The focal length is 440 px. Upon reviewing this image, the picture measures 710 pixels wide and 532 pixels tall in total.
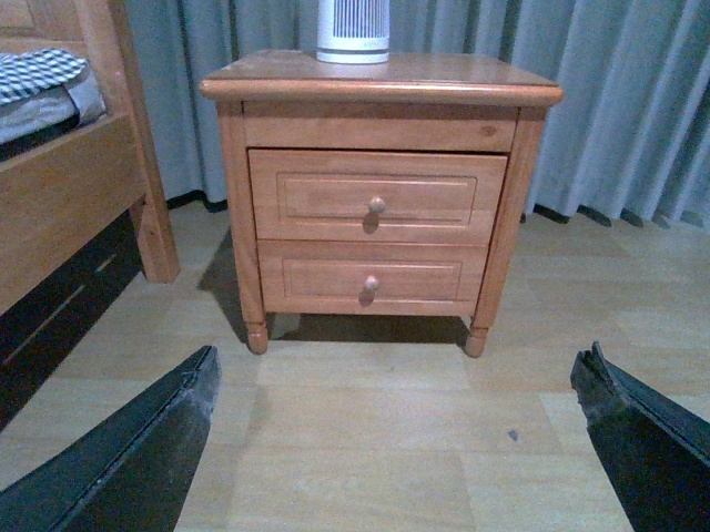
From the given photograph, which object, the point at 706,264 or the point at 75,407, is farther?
the point at 706,264

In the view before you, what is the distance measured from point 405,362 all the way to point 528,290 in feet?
1.308

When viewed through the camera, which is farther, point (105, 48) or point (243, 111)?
point (105, 48)

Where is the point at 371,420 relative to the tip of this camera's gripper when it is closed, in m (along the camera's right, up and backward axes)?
(0.017, -0.214, -0.601)

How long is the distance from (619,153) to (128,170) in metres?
1.281

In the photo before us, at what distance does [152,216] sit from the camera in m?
0.914

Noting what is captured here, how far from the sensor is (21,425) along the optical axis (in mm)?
662

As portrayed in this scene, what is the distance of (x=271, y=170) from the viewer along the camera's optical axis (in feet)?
2.073

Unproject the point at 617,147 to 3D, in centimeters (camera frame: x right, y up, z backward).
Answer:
(76.0, 36.0, -126.9)

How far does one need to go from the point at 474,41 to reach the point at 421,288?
25.48 inches

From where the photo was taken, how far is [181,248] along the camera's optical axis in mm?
1149

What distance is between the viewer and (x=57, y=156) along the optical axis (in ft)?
2.037

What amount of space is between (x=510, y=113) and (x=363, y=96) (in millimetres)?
202

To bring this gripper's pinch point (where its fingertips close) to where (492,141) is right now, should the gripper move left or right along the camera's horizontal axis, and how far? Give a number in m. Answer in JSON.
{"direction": "right", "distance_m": 0.181}

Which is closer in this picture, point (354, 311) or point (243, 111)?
point (243, 111)

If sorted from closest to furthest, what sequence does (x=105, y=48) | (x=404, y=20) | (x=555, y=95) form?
1. (x=555, y=95)
2. (x=105, y=48)
3. (x=404, y=20)

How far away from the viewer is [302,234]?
684 millimetres

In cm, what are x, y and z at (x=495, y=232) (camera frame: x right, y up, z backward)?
(21.6, 6.2, -67.8)

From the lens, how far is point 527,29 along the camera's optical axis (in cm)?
102.4

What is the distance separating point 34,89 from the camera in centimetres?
61.8

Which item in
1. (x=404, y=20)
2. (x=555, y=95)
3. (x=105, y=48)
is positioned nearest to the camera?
(x=555, y=95)

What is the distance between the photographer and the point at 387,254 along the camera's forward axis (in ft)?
2.298

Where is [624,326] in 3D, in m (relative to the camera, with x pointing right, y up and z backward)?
(0.564, -0.113, -0.919)

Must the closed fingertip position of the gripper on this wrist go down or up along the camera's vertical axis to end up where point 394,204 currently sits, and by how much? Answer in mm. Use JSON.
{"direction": "up", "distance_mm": 122}

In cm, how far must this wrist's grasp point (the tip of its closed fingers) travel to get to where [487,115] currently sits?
56.8

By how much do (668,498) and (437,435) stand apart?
648 millimetres

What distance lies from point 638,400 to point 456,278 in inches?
25.73
